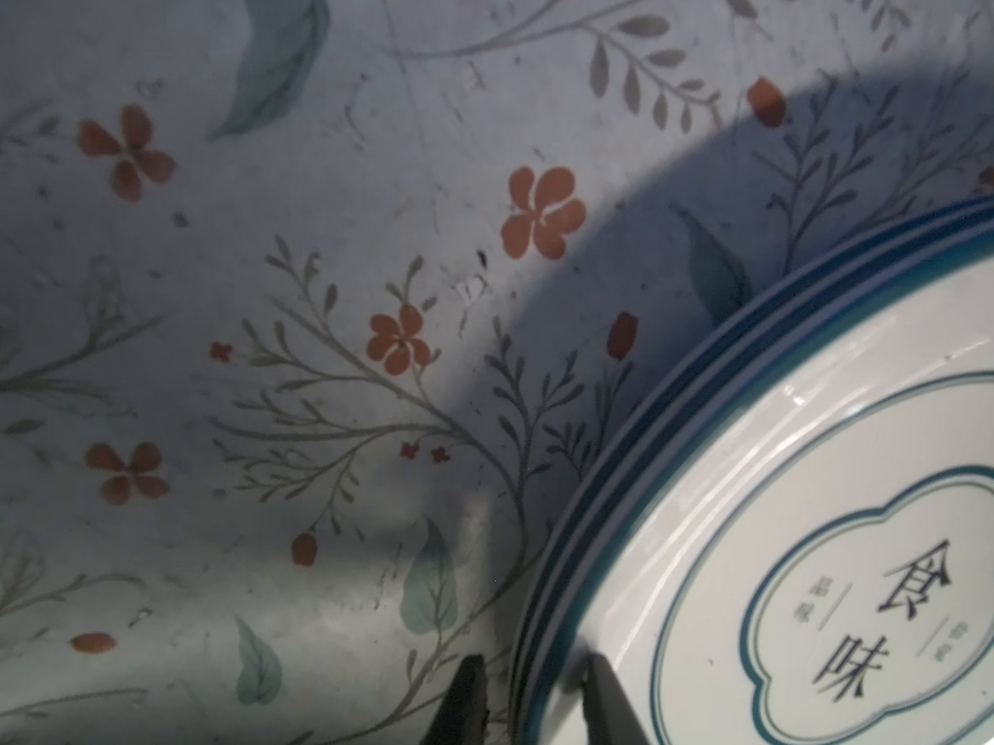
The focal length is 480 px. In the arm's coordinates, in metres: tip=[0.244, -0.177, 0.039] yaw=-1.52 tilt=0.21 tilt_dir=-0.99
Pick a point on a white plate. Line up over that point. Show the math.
White plate: pixel (880, 573)
Spot straight below the gripper: (526, 686)
Offset right in the image ≈ 0.092 m
Offset up in the image ≈ 0.003 m
Image right, in the arm's axes = (cos(yaw), sin(yaw)) = (cos(-1.52), sin(-1.52)) = (0.051, -0.999)
Image up, in the arm's axes = (-sin(yaw), cos(yaw)) = (0.999, 0.051)
Move = offset right · image right + offset up · image up = 0.092 · (0.051, -0.999) + 0.003 · (0.999, 0.051) = (0.008, -0.092) m
Goal = tip + move = (0.244, -0.177) + (0.008, -0.092) = (0.252, -0.269) m
Distance to move = √(0.008² + (-0.092)²) = 0.092 m
Lined up already (within 0.02 m)? 0.092 ≥ 0.02, so no
